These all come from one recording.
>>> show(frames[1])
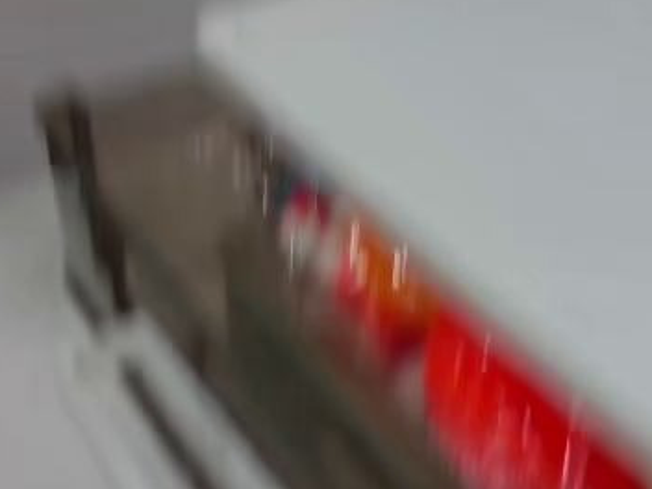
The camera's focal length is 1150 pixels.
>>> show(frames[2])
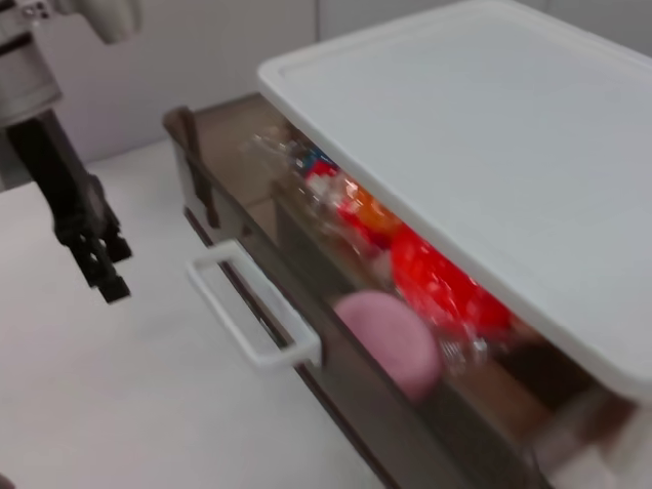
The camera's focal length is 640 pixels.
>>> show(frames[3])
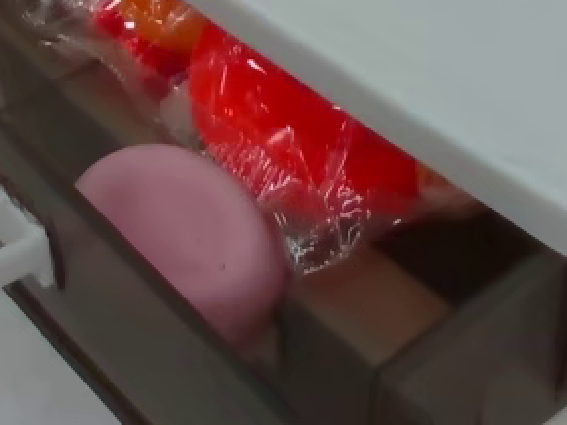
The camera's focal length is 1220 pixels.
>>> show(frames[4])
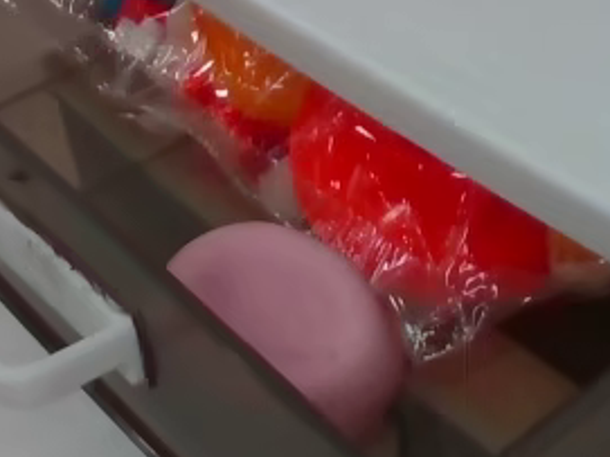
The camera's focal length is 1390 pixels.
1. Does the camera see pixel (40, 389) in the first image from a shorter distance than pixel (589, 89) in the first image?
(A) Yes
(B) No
(B) No
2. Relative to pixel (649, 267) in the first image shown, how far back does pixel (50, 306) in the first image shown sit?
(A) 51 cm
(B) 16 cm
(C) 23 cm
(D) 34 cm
(D) 34 cm
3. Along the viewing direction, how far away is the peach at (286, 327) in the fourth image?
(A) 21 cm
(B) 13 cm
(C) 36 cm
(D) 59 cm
(C) 36 cm
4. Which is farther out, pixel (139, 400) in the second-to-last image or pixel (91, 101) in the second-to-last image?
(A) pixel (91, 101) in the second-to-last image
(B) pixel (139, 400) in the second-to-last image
(A) pixel (91, 101) in the second-to-last image
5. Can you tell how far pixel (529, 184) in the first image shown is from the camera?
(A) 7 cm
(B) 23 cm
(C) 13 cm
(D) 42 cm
(D) 42 cm
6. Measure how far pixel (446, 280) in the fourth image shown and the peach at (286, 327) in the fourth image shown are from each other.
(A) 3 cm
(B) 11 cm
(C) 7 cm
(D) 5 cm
(D) 5 cm
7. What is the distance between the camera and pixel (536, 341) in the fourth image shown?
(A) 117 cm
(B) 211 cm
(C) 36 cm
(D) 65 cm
(C) 36 cm
